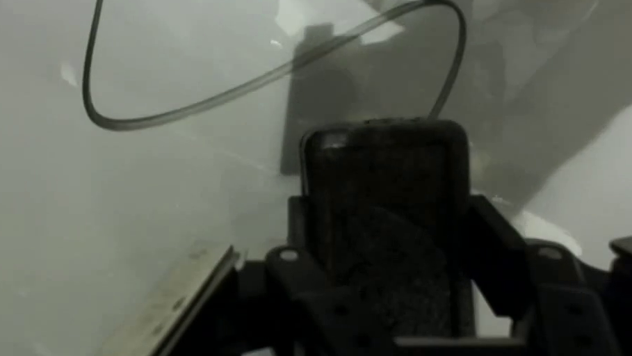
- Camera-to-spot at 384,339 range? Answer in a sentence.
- Its depth is about 87 mm.
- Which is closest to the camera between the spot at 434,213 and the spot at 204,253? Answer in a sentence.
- Pretty sure it's the spot at 204,253.
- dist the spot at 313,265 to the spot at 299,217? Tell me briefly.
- About 30 mm apart.
